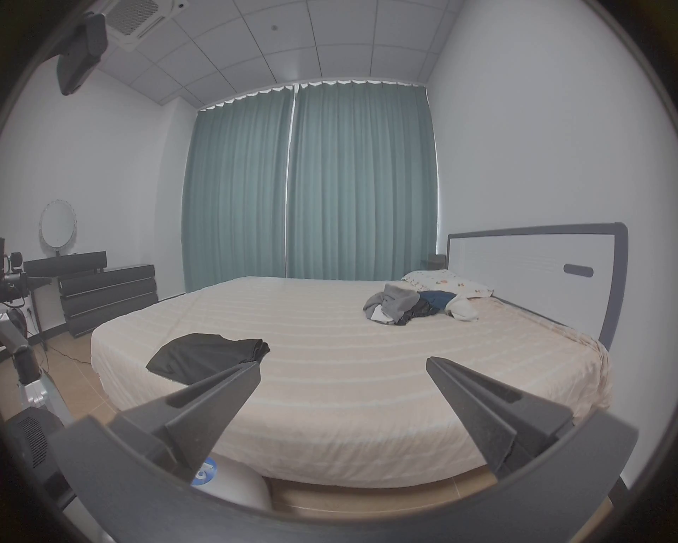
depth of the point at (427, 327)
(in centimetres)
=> 66.6
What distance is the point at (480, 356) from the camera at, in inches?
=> 17.2
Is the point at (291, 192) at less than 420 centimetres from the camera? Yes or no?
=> yes
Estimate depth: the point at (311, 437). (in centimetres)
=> 26.8
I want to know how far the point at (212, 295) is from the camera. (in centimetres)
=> 101.8
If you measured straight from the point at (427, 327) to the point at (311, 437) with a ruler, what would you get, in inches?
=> 22.5
